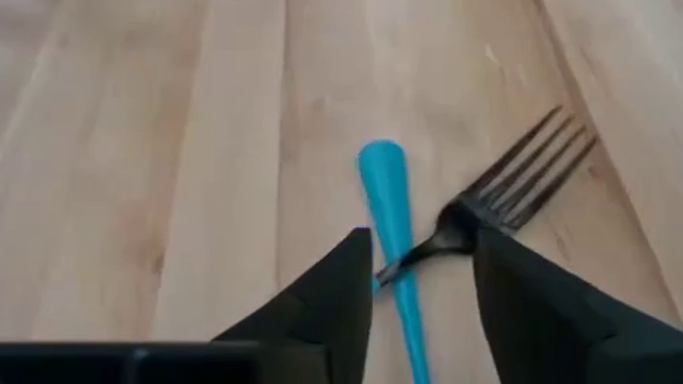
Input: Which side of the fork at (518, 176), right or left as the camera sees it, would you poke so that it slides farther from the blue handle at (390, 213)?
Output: Left.
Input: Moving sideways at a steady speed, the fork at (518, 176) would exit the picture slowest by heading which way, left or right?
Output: Left.
